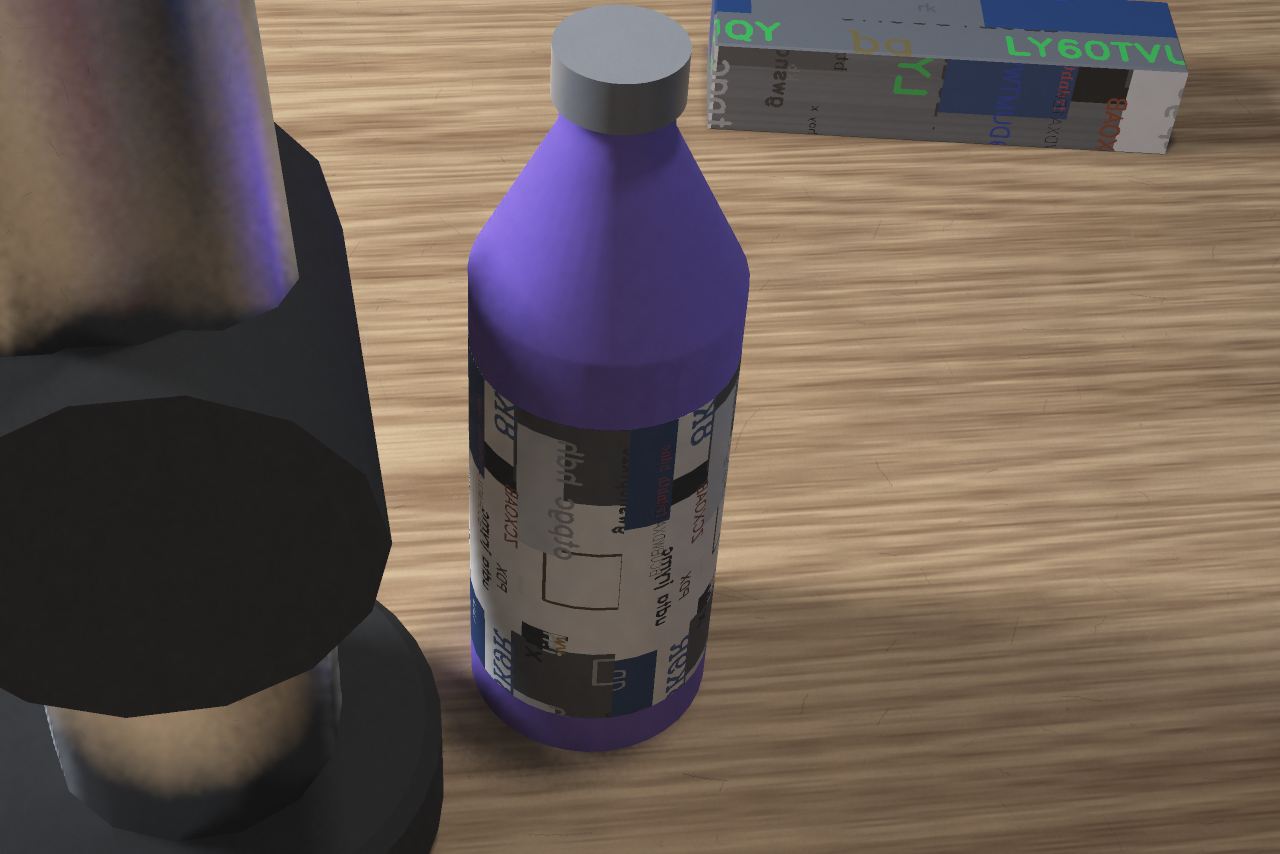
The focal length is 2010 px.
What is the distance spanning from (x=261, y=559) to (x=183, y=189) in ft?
0.262

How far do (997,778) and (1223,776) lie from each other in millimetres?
63

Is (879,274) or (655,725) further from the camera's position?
(879,274)

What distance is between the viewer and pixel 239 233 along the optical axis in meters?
0.374

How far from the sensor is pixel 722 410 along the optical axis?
0.481 metres

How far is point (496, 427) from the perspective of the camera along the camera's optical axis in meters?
0.478

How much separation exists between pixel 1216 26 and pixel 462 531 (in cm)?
41.5

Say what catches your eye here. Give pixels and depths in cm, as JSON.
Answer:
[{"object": "bottle", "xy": [601, 400], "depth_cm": 45.6}]

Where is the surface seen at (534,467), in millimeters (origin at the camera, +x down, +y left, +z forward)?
(10, 25, 477)

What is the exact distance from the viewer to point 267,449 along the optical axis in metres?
0.376

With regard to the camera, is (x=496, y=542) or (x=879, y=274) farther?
(x=879, y=274)

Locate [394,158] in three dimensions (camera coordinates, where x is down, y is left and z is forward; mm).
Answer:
(-98, 90, 734)

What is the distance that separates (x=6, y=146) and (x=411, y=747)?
216 mm

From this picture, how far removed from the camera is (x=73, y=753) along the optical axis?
472mm

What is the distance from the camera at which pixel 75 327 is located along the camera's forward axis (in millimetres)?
366

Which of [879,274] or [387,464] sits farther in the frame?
[879,274]

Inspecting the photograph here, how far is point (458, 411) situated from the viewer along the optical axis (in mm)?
641

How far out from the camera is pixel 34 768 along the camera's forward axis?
0.494 metres
